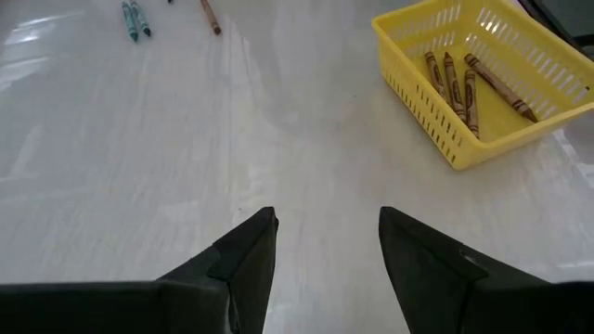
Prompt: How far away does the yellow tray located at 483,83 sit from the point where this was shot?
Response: I'd estimate 28.1 cm.

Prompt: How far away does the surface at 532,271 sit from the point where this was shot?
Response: I'd estimate 19.7 cm.

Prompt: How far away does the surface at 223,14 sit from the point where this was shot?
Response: I'd estimate 39.2 cm.

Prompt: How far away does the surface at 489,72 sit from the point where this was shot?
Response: I'd estimate 27.6 cm.

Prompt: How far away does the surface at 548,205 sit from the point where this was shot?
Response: I'd estimate 22.0 cm.

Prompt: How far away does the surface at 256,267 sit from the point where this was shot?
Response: I'd estimate 7.7 cm.

